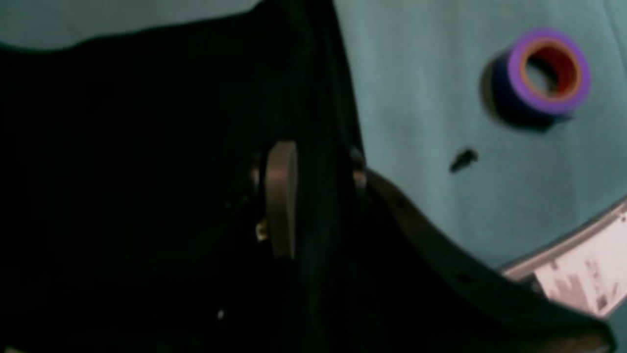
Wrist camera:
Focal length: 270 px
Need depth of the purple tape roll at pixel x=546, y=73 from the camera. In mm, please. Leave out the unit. 169
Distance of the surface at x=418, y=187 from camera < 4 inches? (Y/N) N
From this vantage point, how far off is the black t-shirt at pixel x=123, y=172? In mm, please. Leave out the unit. 152
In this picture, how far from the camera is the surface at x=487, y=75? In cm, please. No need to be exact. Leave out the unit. 17
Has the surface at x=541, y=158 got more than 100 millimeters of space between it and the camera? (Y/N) Y
